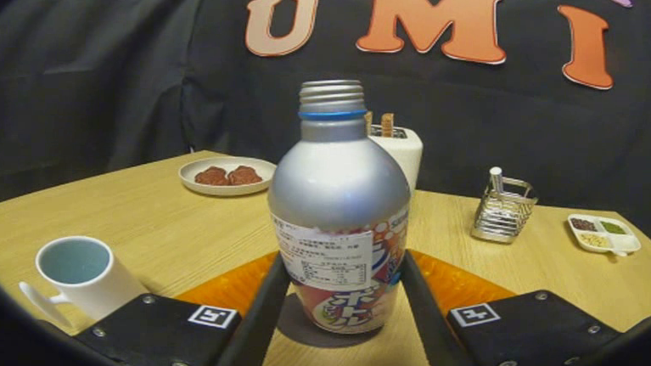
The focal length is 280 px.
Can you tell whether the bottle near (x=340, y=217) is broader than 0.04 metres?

yes

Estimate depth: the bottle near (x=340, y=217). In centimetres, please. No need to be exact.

Somewhere near 10 centimetres.

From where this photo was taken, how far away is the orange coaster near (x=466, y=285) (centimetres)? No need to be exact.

Somewhere near 10 centimetres.

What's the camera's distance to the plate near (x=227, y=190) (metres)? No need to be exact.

Around 0.49 metres.

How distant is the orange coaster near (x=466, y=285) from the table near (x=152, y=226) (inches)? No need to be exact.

I get 17 inches.

